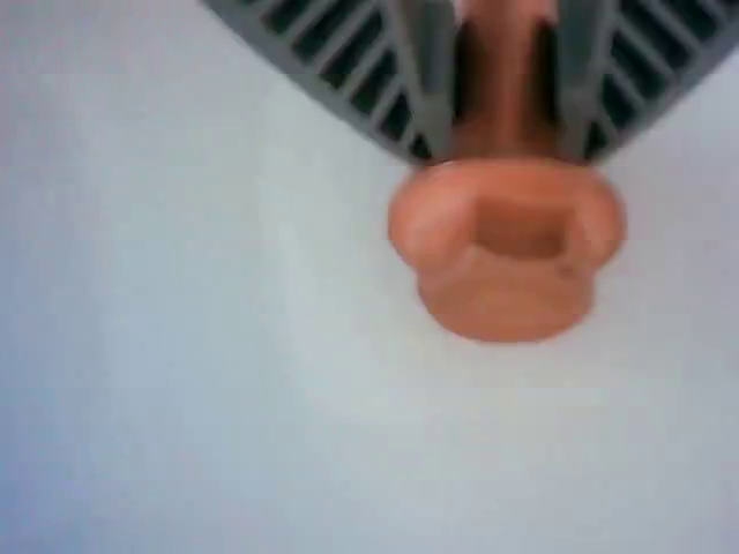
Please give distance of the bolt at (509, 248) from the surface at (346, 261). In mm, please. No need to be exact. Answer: Approximately 72 mm.
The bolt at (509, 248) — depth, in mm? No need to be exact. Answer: Looks like 73 mm.
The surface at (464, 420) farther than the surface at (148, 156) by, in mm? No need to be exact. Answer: Approximately 28 mm.
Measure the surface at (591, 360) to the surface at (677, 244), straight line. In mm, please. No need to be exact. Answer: Just about 39 mm.
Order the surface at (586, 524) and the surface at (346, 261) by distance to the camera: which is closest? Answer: It looks like the surface at (346, 261) is nearer.
